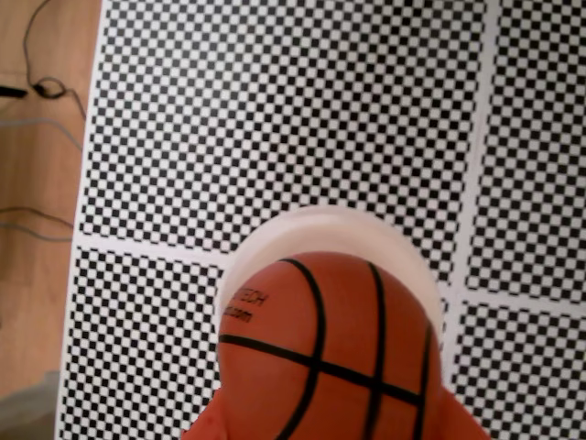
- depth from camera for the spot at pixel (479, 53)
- About 21.7 cm
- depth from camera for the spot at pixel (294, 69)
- About 23.1 cm
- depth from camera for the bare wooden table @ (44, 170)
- About 92.5 cm
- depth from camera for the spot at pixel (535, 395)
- About 21.8 cm
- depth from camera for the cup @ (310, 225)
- About 13.6 cm
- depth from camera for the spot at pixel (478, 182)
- About 22.0 cm
